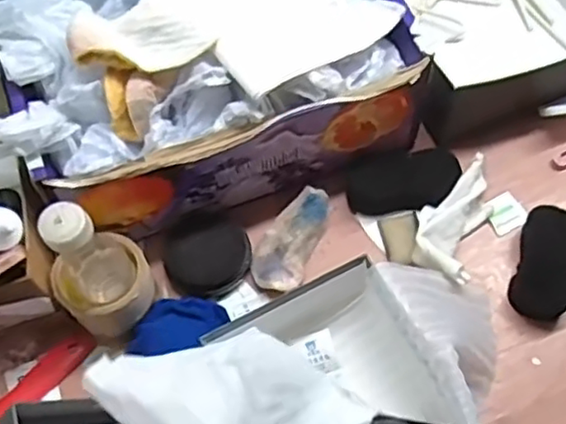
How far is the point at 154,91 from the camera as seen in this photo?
0.65 meters

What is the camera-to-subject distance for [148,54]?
0.63 meters

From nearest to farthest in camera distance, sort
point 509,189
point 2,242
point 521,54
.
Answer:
point 2,242 → point 509,189 → point 521,54

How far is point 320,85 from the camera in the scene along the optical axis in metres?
0.65

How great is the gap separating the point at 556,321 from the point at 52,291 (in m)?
0.52

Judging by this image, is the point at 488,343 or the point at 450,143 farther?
the point at 450,143

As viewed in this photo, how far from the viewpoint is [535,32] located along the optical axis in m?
0.86

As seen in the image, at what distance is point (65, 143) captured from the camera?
25.52 inches

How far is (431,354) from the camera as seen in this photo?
55.9 cm

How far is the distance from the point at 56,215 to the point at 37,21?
21.0 cm

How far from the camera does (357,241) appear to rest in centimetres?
73.6

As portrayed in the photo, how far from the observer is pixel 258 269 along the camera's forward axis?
0.72 m

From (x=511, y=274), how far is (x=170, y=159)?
0.38 metres

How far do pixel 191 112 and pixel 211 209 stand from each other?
130 millimetres

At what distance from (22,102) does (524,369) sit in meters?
0.56

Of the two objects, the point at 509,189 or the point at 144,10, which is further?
the point at 509,189

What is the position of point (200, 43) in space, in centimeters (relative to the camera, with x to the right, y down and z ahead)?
(-7.2, -14.9, 63.1)

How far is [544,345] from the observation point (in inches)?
26.21

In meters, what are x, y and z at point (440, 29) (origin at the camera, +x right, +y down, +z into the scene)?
(0.204, -0.231, 0.872)

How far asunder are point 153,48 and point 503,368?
1.519 feet

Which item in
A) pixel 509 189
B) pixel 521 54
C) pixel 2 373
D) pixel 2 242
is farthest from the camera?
pixel 521 54

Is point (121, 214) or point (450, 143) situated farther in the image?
point (450, 143)

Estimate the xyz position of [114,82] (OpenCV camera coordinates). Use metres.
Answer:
(-0.151, -0.114, 0.636)
